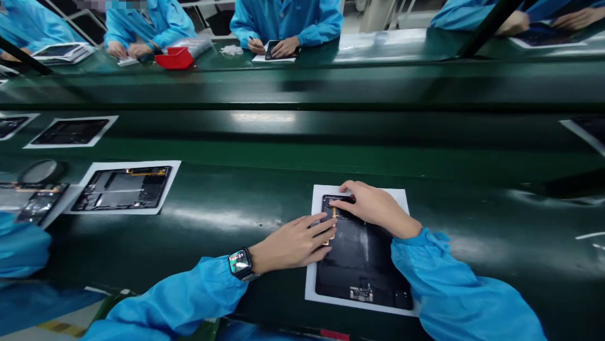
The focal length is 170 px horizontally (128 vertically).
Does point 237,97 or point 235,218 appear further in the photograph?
point 237,97

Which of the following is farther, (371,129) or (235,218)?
(371,129)

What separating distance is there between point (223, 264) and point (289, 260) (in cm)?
11.0

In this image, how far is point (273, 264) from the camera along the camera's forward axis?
0.884 ft

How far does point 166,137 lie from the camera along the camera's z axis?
0.516 metres

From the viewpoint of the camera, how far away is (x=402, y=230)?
0.274m

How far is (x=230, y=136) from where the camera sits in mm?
521

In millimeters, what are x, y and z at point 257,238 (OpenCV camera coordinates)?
(-96, 190, 351)

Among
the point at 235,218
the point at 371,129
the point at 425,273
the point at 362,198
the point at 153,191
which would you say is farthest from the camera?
the point at 371,129

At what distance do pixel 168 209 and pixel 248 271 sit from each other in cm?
29.0

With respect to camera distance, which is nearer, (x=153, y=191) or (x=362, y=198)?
(x=362, y=198)

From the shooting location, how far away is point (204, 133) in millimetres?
525

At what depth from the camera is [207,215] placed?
37.6cm

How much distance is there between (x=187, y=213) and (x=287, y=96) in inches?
25.69

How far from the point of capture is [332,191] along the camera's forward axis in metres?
0.399

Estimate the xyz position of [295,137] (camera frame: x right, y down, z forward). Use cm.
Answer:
(-2.2, -13.0, 52.4)

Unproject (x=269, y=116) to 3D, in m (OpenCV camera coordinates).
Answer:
(-0.109, -0.234, 0.562)

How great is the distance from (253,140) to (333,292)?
19.82 inches

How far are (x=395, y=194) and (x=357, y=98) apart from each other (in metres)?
0.523

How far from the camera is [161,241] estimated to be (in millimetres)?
336

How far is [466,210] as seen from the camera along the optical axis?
38.1cm

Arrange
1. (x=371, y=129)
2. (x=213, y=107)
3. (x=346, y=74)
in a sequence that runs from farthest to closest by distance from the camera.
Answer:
(x=213, y=107) → (x=346, y=74) → (x=371, y=129)

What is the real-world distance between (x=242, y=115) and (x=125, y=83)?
0.741 metres
